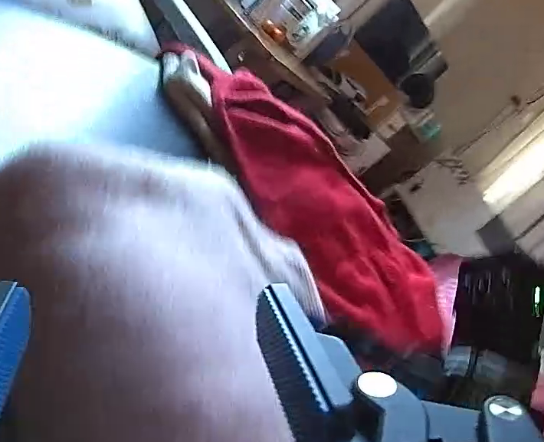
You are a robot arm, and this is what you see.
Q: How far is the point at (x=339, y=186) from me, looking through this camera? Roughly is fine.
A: 22 in
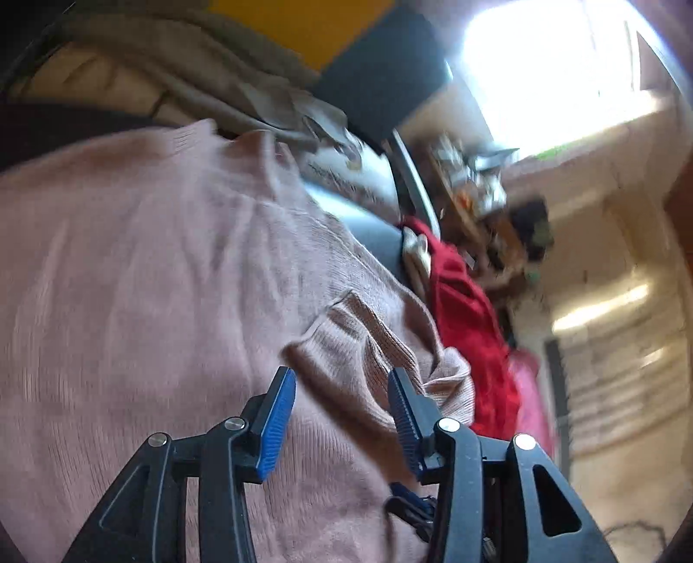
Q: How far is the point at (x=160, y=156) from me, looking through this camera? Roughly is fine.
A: 6 in
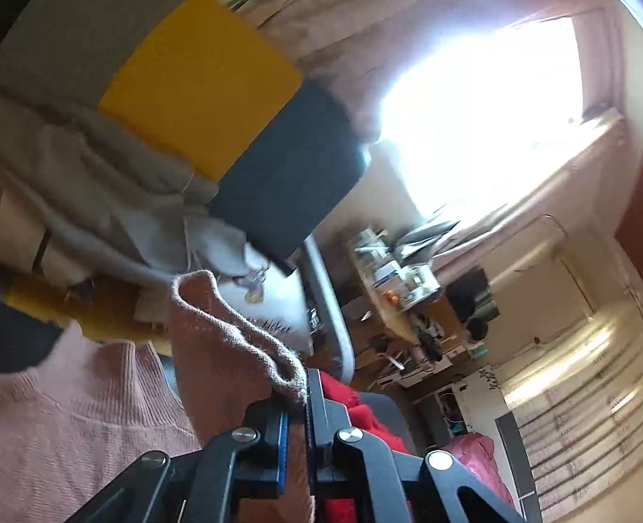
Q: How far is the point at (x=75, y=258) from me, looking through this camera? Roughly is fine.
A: 13 in
